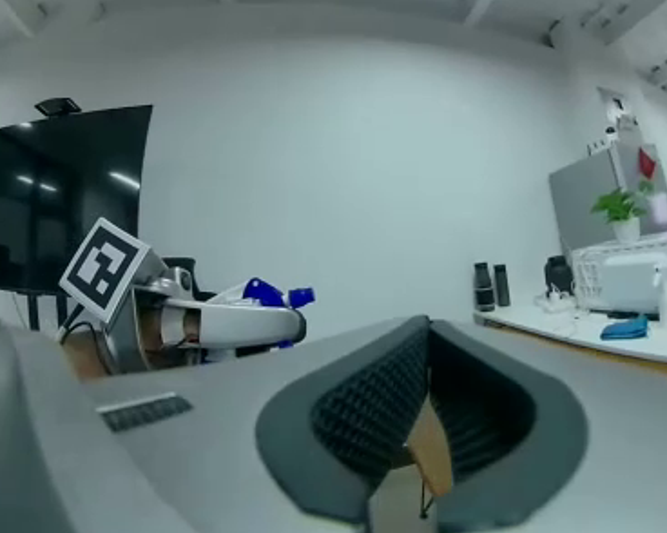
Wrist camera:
The depth of pixel (200,220) is 127 centimetres.
The range from the camera to pixel (457,249) is 127 centimetres.
Pixel (296,122) has a depth from the camera of 125 centimetres.
